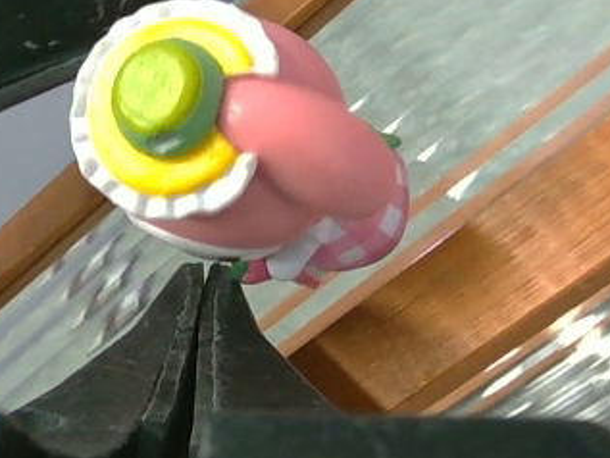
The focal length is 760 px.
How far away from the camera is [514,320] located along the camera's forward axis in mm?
123

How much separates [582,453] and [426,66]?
49.7 centimetres

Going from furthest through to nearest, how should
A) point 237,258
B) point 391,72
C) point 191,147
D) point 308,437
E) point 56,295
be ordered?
point 56,295
point 391,72
point 237,258
point 191,147
point 308,437

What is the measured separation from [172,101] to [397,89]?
434 mm

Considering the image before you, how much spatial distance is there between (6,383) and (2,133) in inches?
8.16

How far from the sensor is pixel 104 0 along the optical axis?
0.130 m

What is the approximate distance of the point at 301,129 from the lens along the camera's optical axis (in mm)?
102

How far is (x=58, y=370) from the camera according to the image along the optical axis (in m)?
0.585

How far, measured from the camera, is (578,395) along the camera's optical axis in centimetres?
39.1

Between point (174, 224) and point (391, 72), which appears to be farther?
point (391, 72)

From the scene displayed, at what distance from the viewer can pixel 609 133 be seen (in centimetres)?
12.5

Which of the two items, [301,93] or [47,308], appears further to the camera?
[47,308]

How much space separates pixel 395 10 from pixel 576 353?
10.70 inches

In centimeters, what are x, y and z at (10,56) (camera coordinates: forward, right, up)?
(13.0, -5.3, 3.1)

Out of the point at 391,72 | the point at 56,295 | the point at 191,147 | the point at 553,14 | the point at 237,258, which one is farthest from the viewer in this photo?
the point at 56,295

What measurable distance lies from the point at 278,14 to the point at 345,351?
81 millimetres

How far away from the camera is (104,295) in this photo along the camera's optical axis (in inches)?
22.12

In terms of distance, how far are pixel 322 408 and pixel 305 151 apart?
3.7 centimetres

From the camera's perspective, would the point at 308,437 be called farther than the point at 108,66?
No

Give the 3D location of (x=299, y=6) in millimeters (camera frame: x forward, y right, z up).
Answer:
(169, -1, 50)

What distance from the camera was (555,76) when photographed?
1.518 ft

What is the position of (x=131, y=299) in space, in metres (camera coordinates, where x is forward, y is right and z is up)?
(0.559, -0.130, -0.052)

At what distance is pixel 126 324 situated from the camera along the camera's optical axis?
0.552m
